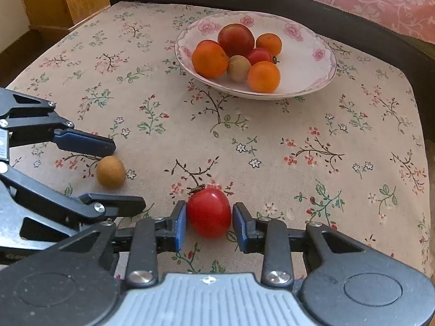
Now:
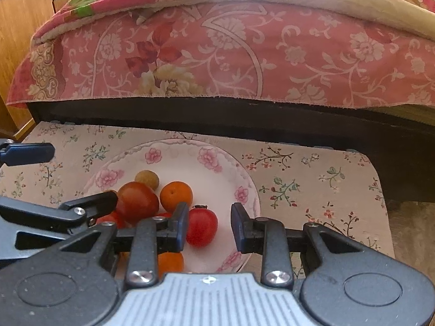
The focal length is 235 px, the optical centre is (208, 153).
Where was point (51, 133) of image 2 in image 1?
[134, 7]
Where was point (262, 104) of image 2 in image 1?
[333, 10]
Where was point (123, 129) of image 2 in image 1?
[211, 9]
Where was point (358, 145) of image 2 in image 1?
[398, 65]
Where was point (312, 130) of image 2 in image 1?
[366, 41]
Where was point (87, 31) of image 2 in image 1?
out of view
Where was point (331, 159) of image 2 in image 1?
[379, 65]
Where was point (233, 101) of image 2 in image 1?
[312, 3]
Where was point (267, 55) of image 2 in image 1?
out of view
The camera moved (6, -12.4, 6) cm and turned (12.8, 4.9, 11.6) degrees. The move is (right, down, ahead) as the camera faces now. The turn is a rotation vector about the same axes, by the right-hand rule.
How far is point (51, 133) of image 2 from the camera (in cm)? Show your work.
In image 1: (134, 7)
Lens distortion: too large to triangulate
Estimated depth ≈ 36.4 cm
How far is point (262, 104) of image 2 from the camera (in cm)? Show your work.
In image 1: (333, 10)
Lens distortion: too large to triangulate
Estimated depth ≈ 26.9 cm
